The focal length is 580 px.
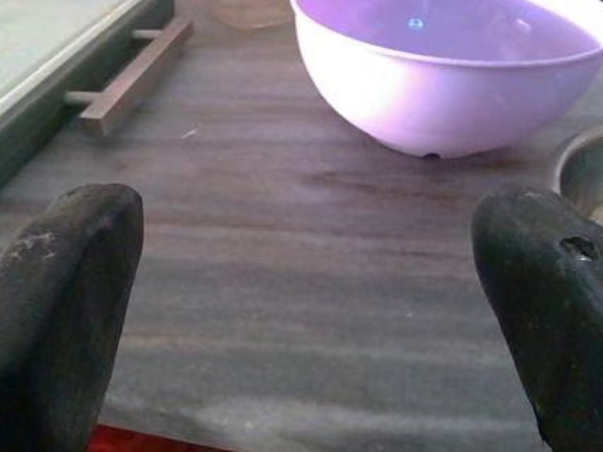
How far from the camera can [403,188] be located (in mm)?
239

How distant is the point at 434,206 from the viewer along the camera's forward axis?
231 mm

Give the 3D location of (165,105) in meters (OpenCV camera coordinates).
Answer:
(-0.071, -0.063, 0.292)

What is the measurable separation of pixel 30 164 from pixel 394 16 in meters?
0.194

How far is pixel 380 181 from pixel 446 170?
0.102ft

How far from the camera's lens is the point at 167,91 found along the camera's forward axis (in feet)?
0.996

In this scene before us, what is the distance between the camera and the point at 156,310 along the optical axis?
18.5 cm

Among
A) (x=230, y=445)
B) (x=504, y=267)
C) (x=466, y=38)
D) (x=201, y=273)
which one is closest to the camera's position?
(x=504, y=267)

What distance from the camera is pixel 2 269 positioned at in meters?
0.065

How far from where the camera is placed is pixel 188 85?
31.0cm

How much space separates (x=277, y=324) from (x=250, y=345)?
12 millimetres

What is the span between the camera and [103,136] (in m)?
0.253

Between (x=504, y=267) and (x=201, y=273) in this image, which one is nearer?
(x=504, y=267)

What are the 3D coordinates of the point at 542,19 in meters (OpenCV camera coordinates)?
(0.116, -0.099, 0.270)

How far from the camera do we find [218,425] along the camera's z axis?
6.24 inches

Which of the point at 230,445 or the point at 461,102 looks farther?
the point at 461,102

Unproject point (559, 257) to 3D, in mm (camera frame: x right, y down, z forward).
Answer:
(33, 4, 75)

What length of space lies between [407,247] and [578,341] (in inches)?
5.59

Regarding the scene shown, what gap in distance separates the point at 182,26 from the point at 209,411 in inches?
10.20

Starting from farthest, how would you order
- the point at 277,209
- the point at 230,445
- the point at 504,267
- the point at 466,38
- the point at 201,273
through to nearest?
the point at 466,38 → the point at 277,209 → the point at 201,273 → the point at 230,445 → the point at 504,267

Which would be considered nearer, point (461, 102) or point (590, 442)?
point (590, 442)

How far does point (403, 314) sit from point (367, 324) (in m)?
0.013

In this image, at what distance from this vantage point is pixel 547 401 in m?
0.081
